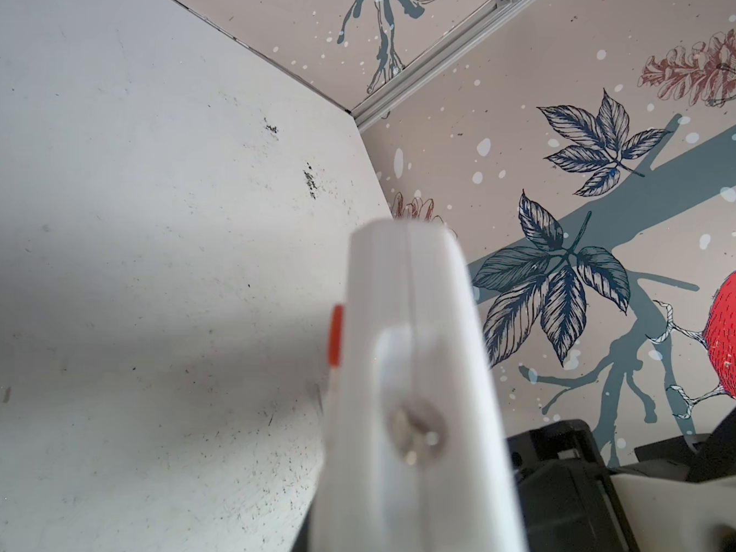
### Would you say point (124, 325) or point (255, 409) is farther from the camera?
point (255, 409)

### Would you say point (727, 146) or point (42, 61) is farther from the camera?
point (727, 146)

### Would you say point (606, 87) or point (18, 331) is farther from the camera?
point (606, 87)

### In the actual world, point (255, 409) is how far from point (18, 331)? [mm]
about 178 millimetres

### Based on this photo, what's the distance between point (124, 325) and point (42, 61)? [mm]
about 217 millimetres

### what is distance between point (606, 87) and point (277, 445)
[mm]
about 777 millimetres

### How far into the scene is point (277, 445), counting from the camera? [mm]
about 349 millimetres

